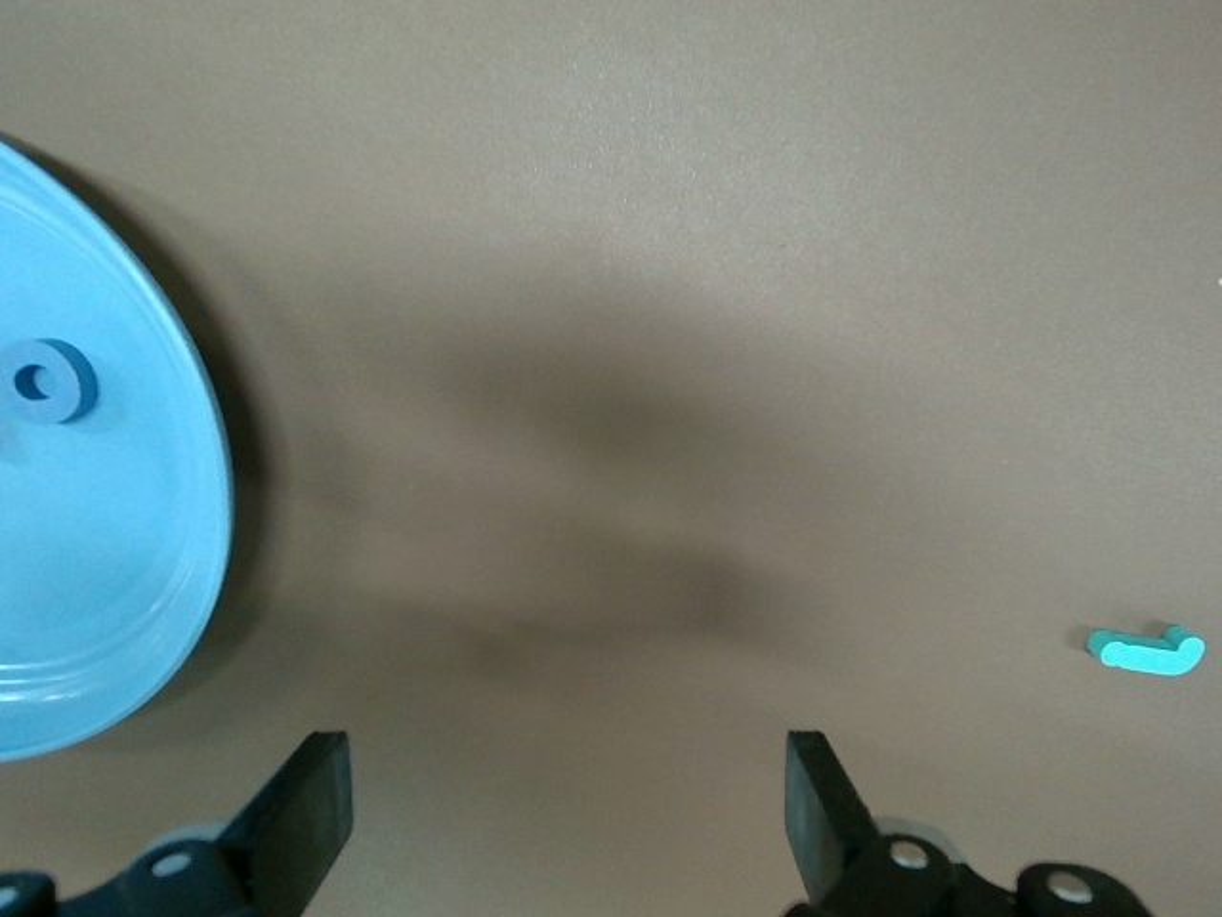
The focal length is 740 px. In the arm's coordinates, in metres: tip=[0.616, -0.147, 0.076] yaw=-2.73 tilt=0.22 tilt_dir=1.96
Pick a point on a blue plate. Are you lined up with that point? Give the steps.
Blue plate: at (117, 482)
Spot straight below the gripper: (586, 579)
Offset right in the picture ~ -0.144 m
Offset up in the picture ~ 0.039 m
Picture right, in the arm's axes = (cos(yaw), sin(yaw)) = (cos(-2.73), sin(-2.73)) = (-0.916, -0.400)
Picture up, in the arm's axes = (-sin(yaw), cos(yaw)) = (0.400, -0.916)
Move = offset right * picture right + offset up * picture up = -0.144 * (-0.916, -0.400) + 0.039 * (0.400, -0.916) = (0.148, 0.022) m
Target = tip + move = (0.616, -0.147) + (0.148, 0.022) = (0.764, -0.125) m
Length of the move = sqrt(0.148**2 + 0.022**2) = 0.150 m
Lined up (within 0.02 m)? 0.150 >= 0.02, so no
